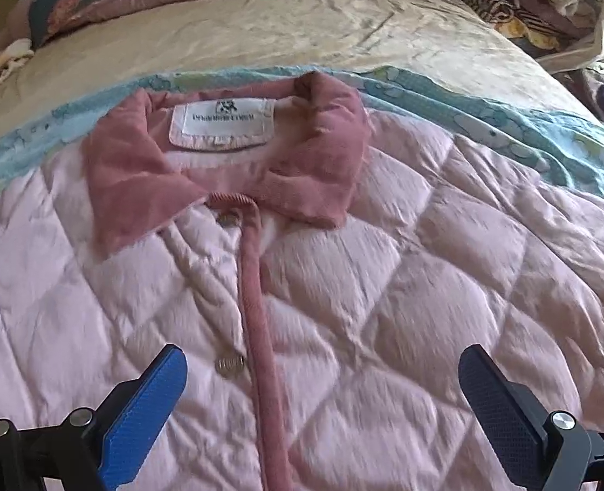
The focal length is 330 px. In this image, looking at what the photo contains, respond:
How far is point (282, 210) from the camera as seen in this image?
0.210 m

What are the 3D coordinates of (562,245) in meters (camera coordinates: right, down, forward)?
(0.189, -0.002, 0.188)

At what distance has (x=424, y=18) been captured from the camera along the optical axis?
0.648 metres

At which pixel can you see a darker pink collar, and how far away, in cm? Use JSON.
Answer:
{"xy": [316, 158], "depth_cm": 22.7}

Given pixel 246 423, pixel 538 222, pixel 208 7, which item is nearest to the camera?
pixel 246 423

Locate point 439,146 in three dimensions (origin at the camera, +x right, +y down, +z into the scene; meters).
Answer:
(0.115, -0.085, 0.255)

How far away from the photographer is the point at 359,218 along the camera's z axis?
0.681ft

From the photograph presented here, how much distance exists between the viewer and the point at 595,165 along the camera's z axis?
1.032 ft

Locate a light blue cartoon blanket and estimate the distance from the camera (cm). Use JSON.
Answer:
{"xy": [590, 141], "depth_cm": 33.6}

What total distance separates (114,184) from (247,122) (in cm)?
12.4

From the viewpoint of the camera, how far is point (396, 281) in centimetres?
18.1

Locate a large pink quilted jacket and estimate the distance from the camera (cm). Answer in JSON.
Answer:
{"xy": [374, 301], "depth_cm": 17.4}

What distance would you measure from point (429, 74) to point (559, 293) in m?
0.392

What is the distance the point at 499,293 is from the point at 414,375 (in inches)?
2.97

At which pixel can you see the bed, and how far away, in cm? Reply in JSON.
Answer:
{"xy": [266, 33], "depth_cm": 50.5}

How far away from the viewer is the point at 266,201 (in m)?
0.214

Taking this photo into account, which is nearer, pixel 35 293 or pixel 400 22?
pixel 35 293

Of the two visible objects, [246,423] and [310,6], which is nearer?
[246,423]

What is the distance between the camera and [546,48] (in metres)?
1.030

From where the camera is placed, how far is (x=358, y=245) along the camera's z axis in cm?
19.6

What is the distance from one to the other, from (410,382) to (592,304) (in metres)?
0.142
